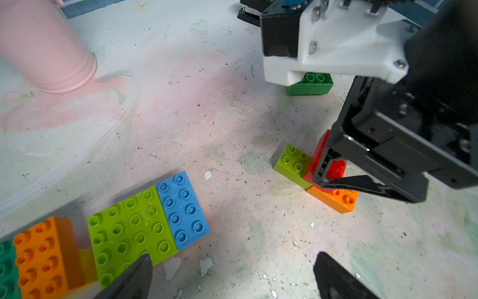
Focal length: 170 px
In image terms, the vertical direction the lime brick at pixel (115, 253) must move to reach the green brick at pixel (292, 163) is up.
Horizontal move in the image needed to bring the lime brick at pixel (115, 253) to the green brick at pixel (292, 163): right.
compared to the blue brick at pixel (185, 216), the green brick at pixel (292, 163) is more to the right in this shot.
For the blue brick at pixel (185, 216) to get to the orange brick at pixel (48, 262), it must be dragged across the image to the left.
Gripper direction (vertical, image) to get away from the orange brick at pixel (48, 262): up.
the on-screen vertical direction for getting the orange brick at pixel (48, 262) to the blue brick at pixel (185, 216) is up
